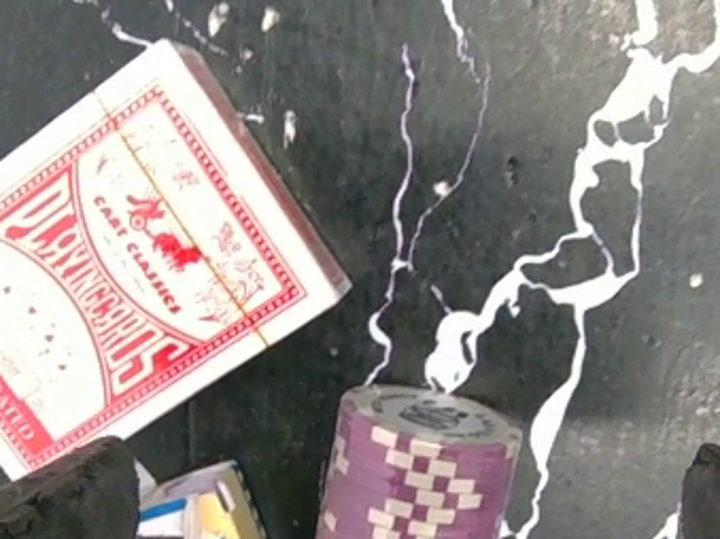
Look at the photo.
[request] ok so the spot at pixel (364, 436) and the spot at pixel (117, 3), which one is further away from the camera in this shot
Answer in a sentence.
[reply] Of the spot at pixel (364, 436) and the spot at pixel (117, 3), the one sitting further away is the spot at pixel (117, 3).
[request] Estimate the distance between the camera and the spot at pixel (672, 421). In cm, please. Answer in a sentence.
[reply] The range from the camera to the spot at pixel (672, 421) is 21.0 centimeters.
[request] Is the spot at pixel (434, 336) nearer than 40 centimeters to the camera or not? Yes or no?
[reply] yes
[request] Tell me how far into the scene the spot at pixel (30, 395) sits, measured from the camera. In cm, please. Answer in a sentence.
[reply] The distance from the camera to the spot at pixel (30, 395) is 21.1 centimeters.
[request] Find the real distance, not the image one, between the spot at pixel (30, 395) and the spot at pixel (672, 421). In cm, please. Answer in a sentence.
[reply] The distance from the spot at pixel (30, 395) to the spot at pixel (672, 421) is 14.8 centimeters.
